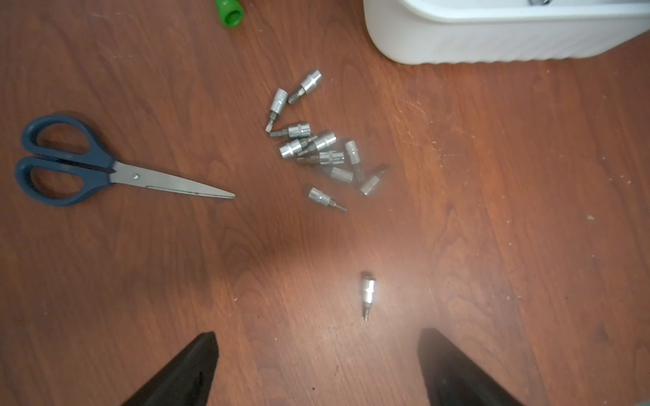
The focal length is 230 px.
the white box @ column 457, row 38 forward separation from the gripper tips along the gripper's axis (centimeters): 12.7
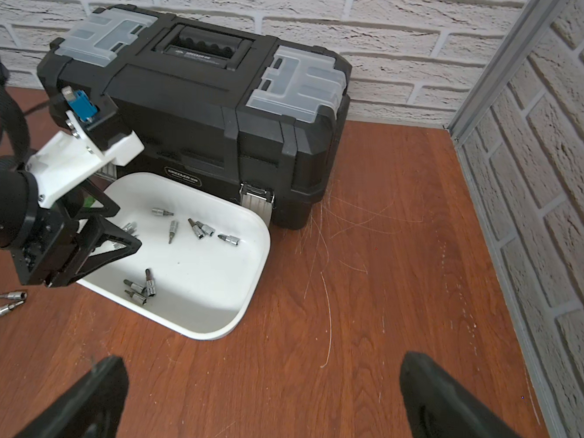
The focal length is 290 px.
the storage box @ column 205, row 293 forward separation from the gripper tips along the gripper's axis (centimeters): 24.1
